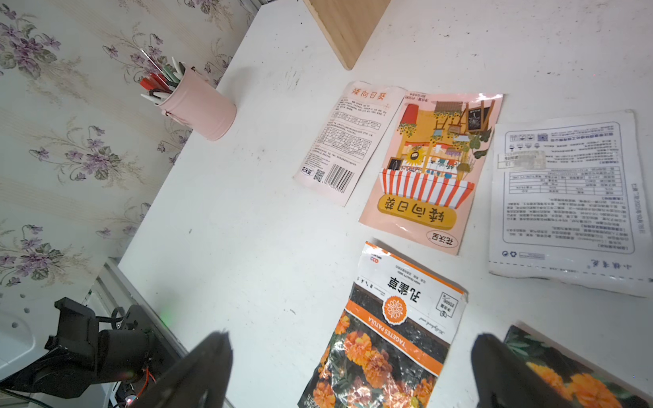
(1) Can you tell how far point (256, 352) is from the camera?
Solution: 33.6 centimetres
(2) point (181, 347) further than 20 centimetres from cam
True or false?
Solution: True
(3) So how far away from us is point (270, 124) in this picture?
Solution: 50.0 centimetres
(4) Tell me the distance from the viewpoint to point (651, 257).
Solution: 17.6 centimetres
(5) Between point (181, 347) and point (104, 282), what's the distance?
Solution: 33.7 centimetres
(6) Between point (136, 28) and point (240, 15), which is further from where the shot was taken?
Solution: Point (240, 15)
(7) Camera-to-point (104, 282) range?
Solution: 61.5 centimetres
